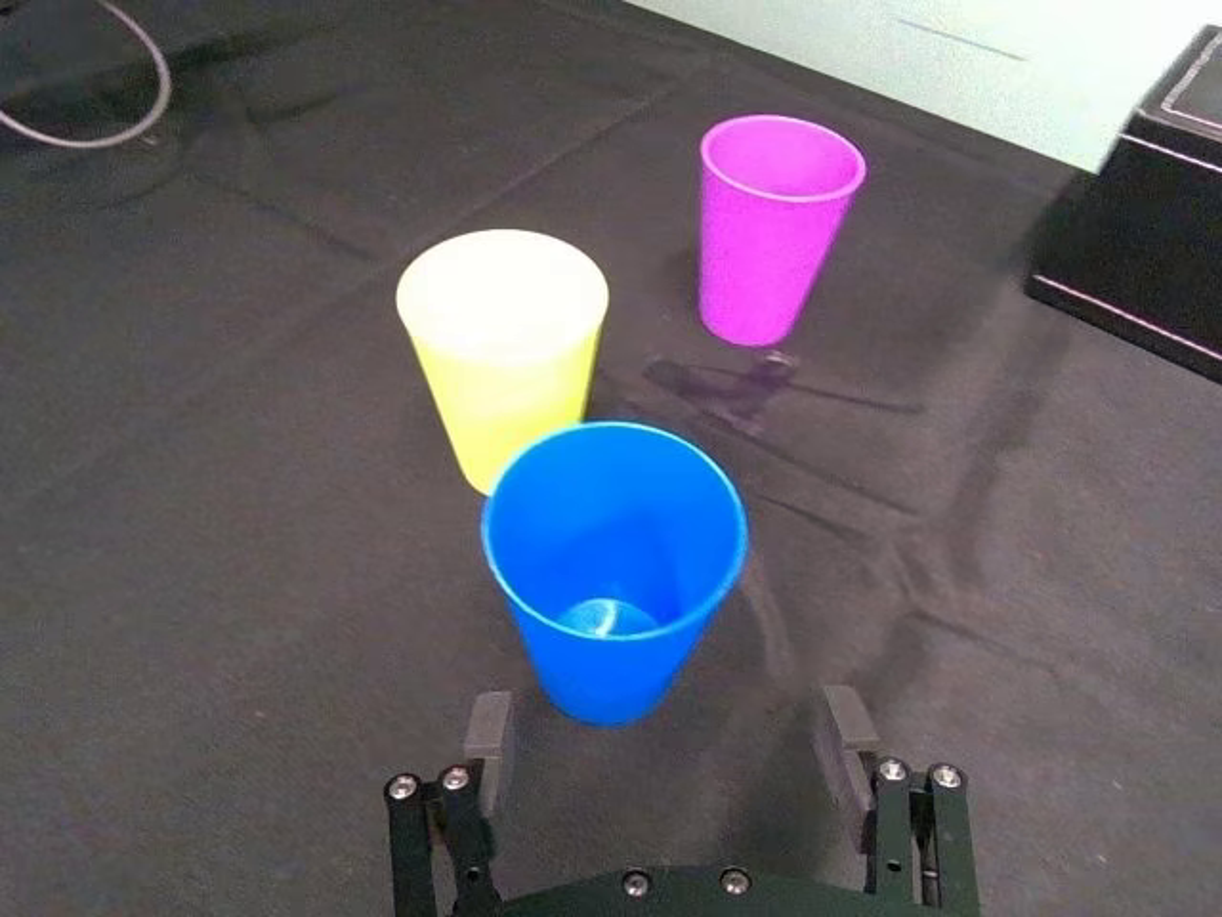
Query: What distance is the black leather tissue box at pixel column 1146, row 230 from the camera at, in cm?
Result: 32.8 centimetres
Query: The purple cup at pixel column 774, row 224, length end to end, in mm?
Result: 93 millimetres
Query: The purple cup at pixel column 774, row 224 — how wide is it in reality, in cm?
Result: 5.7 centimetres
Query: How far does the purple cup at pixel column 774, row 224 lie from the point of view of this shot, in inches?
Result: 11.2 inches
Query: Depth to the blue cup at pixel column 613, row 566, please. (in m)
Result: 0.245 metres
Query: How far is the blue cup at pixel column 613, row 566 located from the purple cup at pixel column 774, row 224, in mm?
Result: 145 millimetres
